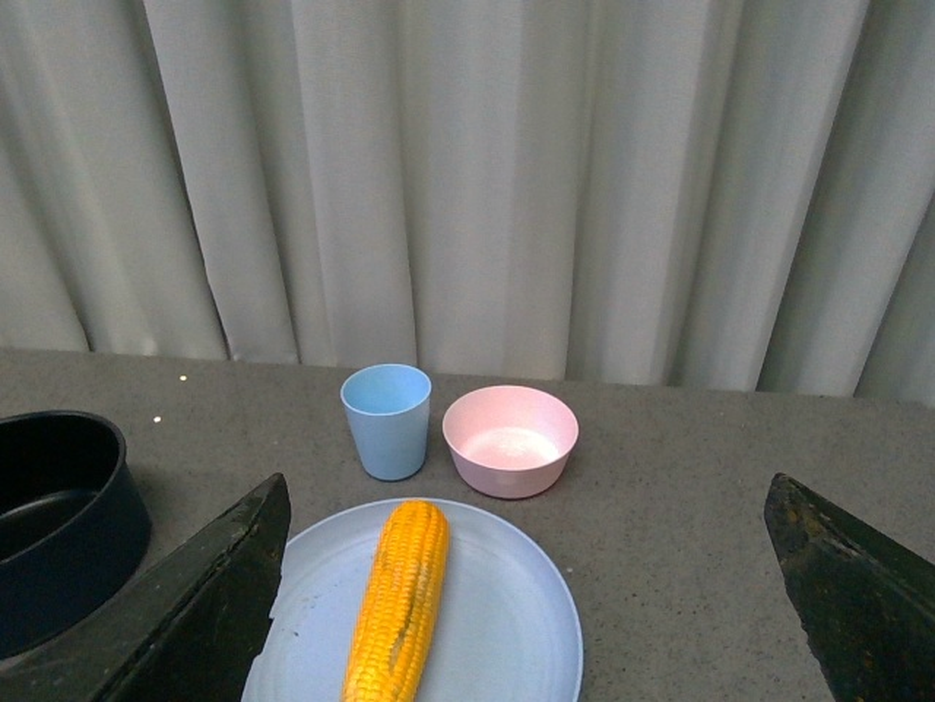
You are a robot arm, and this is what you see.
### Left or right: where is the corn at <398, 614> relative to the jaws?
Left

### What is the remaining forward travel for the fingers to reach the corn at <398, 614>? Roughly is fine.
15 cm

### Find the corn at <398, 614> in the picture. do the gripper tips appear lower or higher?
Higher

